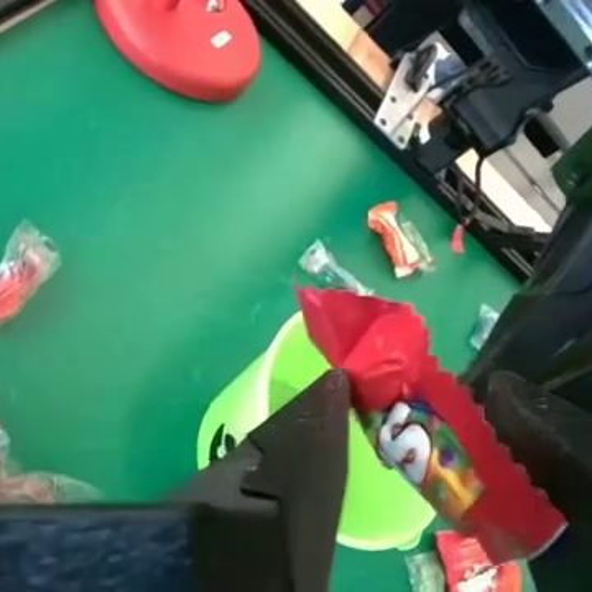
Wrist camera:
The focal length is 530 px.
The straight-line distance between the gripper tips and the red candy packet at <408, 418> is 1.1 cm.
